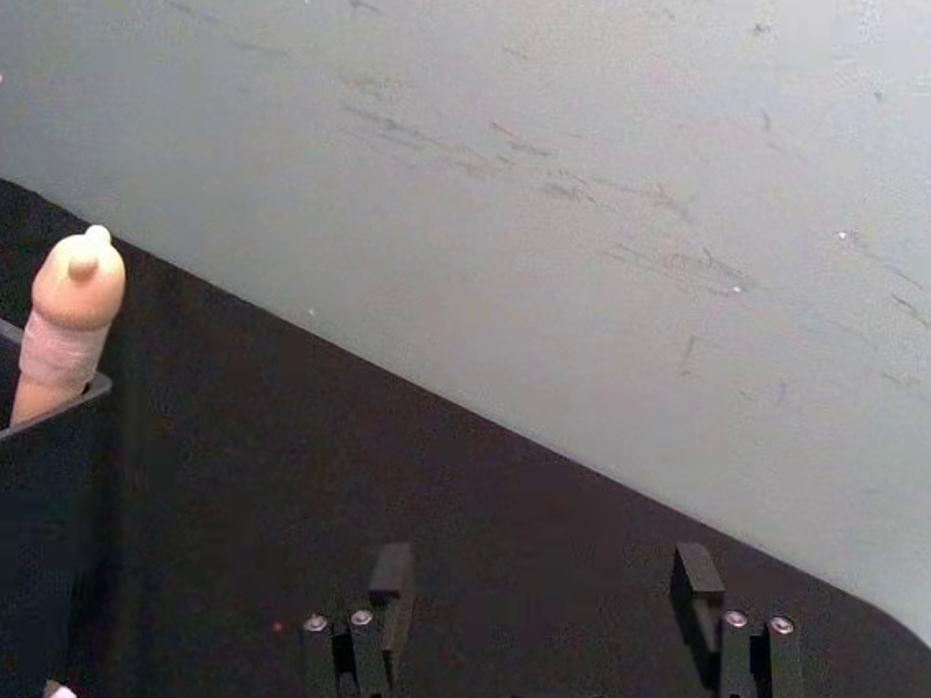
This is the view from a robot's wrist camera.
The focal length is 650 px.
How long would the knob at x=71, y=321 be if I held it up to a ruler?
about 4.5 centimeters
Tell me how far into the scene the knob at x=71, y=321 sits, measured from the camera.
about 14.3 centimeters
